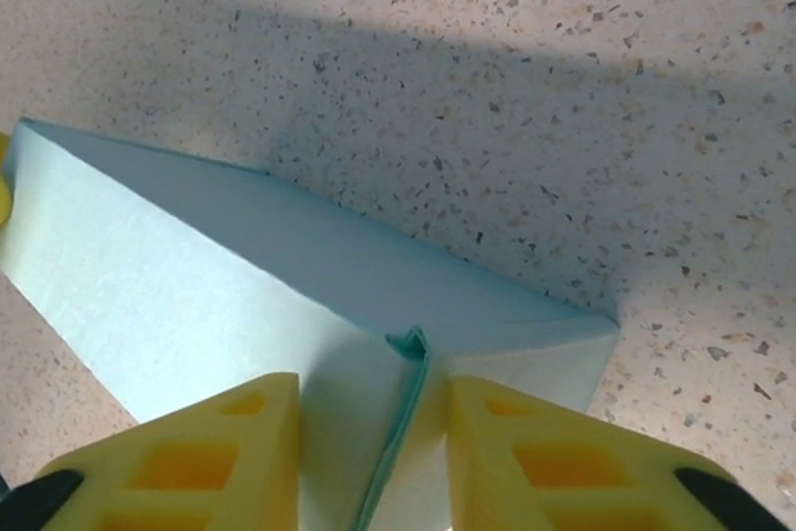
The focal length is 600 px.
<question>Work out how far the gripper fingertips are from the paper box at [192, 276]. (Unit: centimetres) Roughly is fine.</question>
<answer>4 cm</answer>
